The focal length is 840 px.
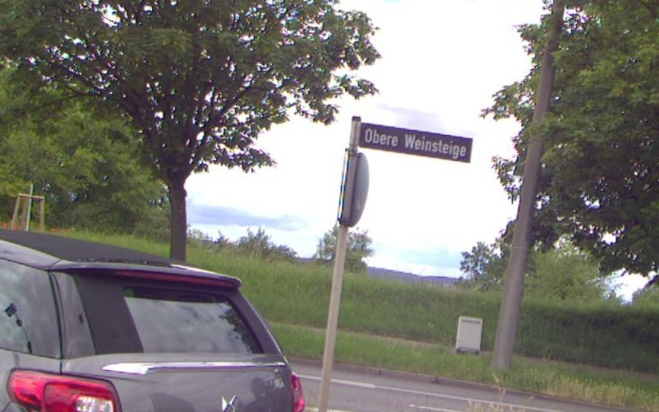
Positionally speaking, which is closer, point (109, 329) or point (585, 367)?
point (109, 329)

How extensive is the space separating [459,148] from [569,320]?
58.3 feet

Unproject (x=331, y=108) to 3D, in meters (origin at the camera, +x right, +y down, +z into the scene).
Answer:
(0.06, -1.80, 16.72)

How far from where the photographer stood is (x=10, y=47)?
1399 cm

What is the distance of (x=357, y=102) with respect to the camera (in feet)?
53.8

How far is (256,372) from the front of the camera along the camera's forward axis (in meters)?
3.45

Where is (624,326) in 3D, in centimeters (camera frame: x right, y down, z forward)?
(852, 332, 2353)

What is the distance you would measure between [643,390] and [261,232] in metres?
49.3

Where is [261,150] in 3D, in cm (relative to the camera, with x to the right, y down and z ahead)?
(-127, -101, 1649)

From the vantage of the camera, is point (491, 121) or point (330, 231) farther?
point (330, 231)

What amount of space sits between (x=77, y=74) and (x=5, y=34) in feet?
6.96

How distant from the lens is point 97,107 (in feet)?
58.4

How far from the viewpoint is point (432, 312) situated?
22.8 m

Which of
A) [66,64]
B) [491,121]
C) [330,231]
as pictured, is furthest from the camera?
[330,231]

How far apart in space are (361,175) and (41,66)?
1225cm

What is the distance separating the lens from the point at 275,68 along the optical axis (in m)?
13.2

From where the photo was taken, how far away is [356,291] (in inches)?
920

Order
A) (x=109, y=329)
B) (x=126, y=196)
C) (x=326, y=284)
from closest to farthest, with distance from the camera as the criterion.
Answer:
(x=109, y=329) < (x=326, y=284) < (x=126, y=196)

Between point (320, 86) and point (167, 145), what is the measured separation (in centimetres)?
355

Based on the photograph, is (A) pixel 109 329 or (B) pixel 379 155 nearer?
(A) pixel 109 329

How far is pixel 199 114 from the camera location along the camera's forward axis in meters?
16.0

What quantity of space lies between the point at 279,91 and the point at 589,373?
850 centimetres

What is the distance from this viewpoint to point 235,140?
1653 centimetres
